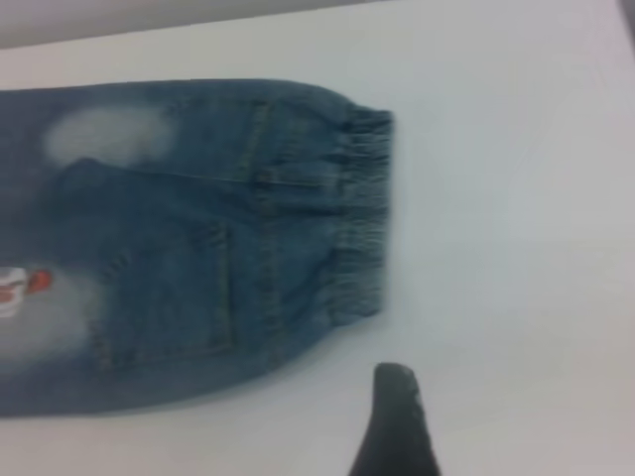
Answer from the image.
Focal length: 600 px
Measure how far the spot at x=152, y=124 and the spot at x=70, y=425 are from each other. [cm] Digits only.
31.3
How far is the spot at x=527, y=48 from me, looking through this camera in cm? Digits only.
59.3
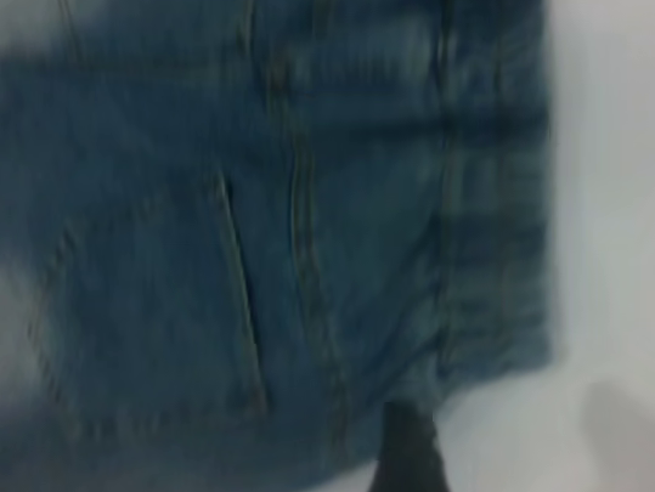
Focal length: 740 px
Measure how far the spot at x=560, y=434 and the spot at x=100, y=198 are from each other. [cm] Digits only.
24.9
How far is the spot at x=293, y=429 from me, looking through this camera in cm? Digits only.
32.0
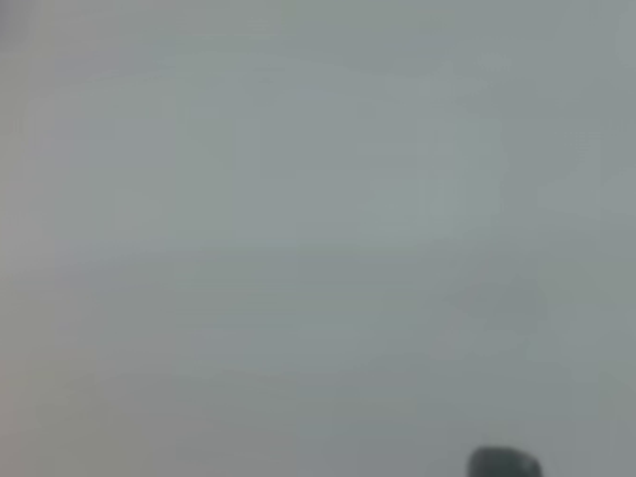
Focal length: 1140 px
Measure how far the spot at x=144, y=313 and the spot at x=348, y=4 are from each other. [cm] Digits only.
18.1
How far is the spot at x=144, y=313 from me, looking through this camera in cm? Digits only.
46.3
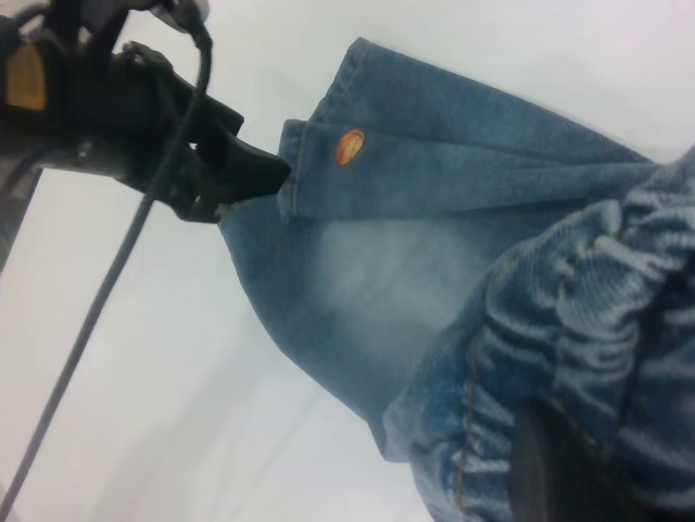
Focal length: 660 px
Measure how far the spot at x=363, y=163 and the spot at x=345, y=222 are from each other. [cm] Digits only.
4.3
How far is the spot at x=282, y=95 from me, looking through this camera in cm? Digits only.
59.1
